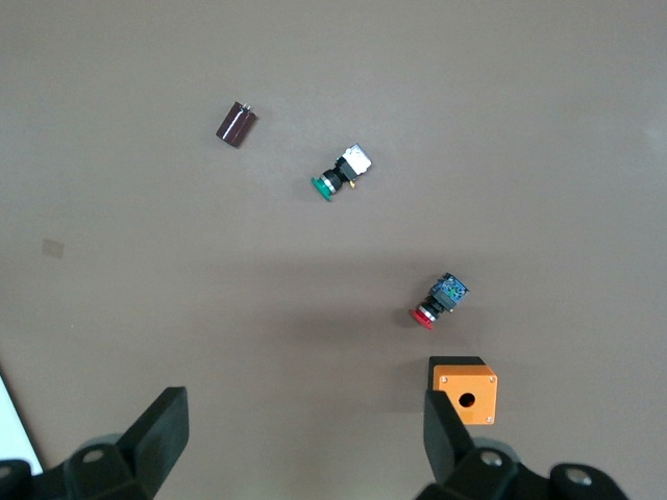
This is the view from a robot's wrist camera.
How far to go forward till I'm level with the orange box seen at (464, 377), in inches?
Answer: 13.8
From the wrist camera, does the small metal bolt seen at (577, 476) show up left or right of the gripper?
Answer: right
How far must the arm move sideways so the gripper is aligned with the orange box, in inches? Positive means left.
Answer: -7.2
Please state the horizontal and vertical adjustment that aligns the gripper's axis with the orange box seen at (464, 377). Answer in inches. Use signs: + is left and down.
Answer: -7.2, 5.8
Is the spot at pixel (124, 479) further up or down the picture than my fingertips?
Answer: down
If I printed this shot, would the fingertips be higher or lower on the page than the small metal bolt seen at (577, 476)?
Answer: higher
